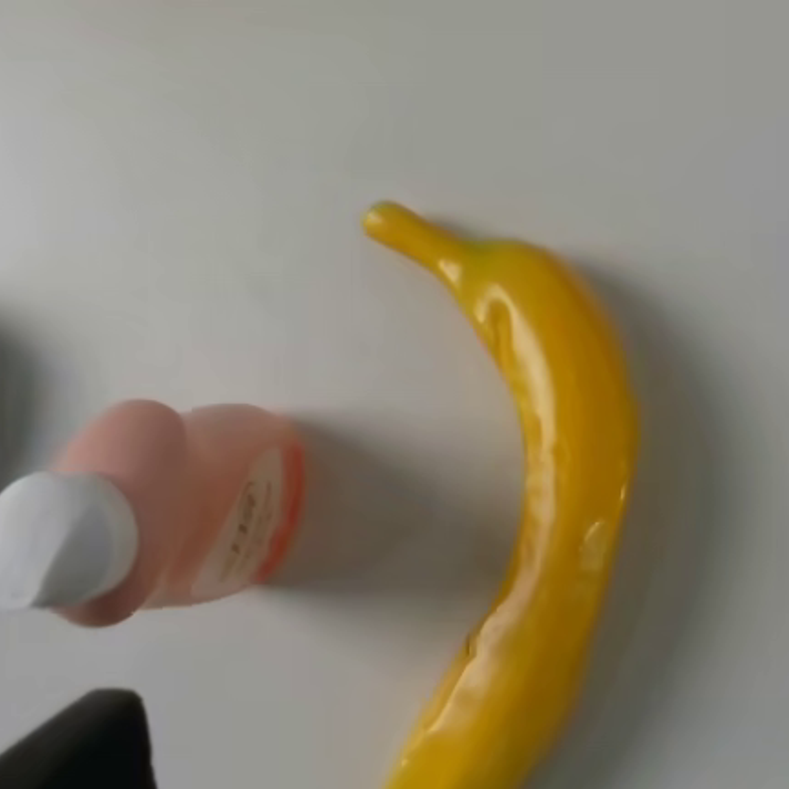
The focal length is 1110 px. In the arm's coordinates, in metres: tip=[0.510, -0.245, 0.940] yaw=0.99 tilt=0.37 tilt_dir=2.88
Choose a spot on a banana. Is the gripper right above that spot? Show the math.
Banana: pixel (554, 492)
Spot straight below the gripper: (617, 517)
Gap right in the picture ≈ -0.017 m
Gap up in the picture ≈ 0.008 m
Picture right, in the arm's axes = (cos(yaw), sin(yaw)) = (cos(0.99), sin(0.99)) = (0.549, 0.836)
Picture up, in the arm's axes = (-sin(yaw), cos(yaw)) = (-0.836, 0.549)
Move = gap right × picture right + gap up × picture up = -0.017 × (0.549, 0.836) + 0.008 × (-0.836, 0.549) = (-0.016, -0.010) m
Goal = tip + move = (0.510, -0.245) + (-0.016, -0.010) = (0.494, -0.255) m
Length of the move = √((-0.016)² + (-0.010)²) = 0.019 m
Lined up (within 0.02 m)? 0.019 < 0.02, so yes
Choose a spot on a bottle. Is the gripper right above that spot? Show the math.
Bottle: pixel (161, 510)
Spot straight below the gripper: (617, 517)
Gap right in the picture ≈ -0.099 m
Gap up in the picture ≈ 0.009 m
Picture right, in the arm's axes = (cos(yaw), sin(yaw)) = (cos(0.99), sin(0.99)) = (0.549, 0.836)
Picture up, in the arm's axes = (-sin(yaw), cos(yaw)) = (-0.836, 0.549)
Move = gap right × picture right + gap up × picture up = -0.099 × (0.549, 0.836) + 0.009 × (-0.836, 0.549) = (-0.062, -0.078) m
Goal = tip + move = (0.510, -0.245) + (-0.062, -0.078) = (0.448, -0.323) m
Length of the move = √((-0.062)² + (-0.078)²) = 0.100 m
Lined up (within 0.02 m)? 0.100 ≥ 0.02, so no
